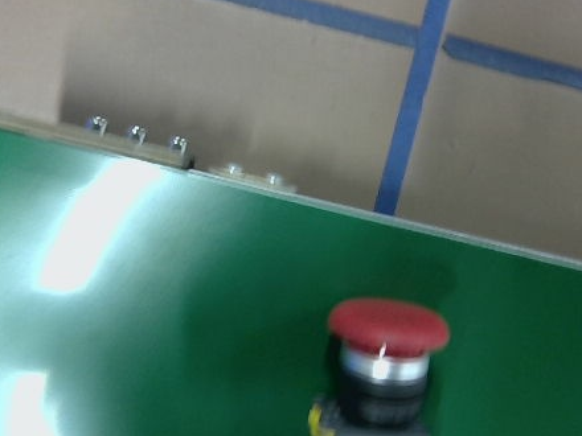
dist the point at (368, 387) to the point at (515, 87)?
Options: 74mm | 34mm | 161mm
161mm
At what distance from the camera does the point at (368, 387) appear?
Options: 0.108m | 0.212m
0.212m
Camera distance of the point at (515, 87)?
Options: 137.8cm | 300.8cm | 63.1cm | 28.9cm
28.9cm
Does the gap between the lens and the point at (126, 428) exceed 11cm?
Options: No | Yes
Yes
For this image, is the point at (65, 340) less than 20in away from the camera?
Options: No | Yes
Yes
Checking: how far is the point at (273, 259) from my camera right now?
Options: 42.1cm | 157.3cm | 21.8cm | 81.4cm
21.8cm
